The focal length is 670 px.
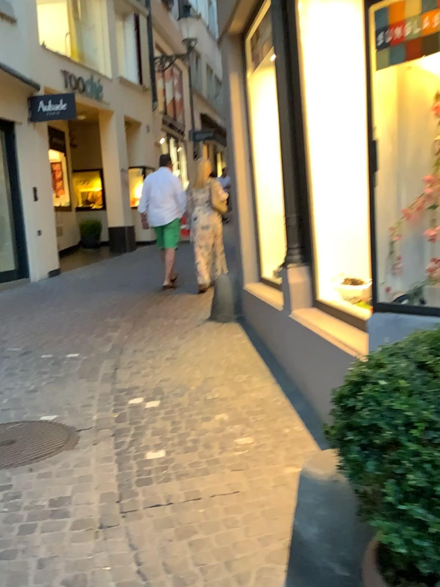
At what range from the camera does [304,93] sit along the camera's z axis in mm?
4253

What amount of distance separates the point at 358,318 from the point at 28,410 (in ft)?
6.98

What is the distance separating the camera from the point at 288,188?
4410 millimetres

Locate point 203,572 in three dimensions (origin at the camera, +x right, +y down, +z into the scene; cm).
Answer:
(-6, 98, 237)

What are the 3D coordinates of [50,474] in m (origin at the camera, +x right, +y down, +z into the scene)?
(-0.82, 0.88, 3.29)

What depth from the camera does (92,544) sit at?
8.59 feet

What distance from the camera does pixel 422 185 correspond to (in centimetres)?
213

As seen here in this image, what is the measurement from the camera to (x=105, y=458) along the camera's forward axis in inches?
136

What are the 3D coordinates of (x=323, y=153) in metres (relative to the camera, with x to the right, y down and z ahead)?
(0.68, -0.92, 4.43)

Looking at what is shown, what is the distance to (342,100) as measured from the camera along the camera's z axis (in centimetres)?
425

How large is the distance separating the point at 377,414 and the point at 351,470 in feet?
0.41

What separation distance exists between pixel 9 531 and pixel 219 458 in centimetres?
106

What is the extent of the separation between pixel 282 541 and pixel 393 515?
1416 millimetres

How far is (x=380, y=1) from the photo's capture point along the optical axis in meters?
2.03

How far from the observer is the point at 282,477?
309cm

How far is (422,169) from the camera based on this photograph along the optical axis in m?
2.13
